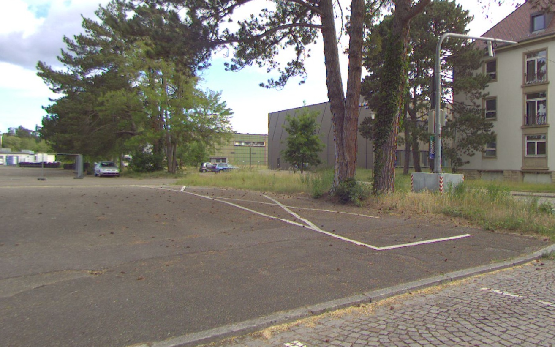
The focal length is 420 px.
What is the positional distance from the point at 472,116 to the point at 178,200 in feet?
95.9

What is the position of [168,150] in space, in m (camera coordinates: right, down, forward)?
(-10.85, -2.24, 42.18)

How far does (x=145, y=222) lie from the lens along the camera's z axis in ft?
28.7

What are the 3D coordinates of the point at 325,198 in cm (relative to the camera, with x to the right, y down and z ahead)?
(154, 77, 1321)

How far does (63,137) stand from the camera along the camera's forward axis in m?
41.3

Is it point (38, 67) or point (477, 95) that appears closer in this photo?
point (477, 95)

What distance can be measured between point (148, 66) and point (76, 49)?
7.34 meters

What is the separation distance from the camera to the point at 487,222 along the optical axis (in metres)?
8.88

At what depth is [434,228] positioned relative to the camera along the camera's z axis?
27.7ft

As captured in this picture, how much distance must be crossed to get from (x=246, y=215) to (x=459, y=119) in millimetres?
29704

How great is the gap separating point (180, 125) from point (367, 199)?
29907 mm

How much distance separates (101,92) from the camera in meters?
45.2

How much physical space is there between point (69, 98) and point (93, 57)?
5244 mm

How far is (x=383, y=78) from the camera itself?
13637 millimetres

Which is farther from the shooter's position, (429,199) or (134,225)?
(429,199)

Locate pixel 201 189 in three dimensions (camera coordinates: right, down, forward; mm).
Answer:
(-2728, 567, 15297)

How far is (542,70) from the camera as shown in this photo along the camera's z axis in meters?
33.9

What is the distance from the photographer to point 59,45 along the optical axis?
44.4 metres

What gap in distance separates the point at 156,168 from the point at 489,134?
30.3 m

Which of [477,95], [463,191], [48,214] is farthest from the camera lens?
[477,95]

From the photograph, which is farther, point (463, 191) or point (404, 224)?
point (463, 191)

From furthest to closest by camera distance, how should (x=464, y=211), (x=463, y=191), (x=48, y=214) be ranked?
1. (x=463, y=191)
2. (x=464, y=211)
3. (x=48, y=214)

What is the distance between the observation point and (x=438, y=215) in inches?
395
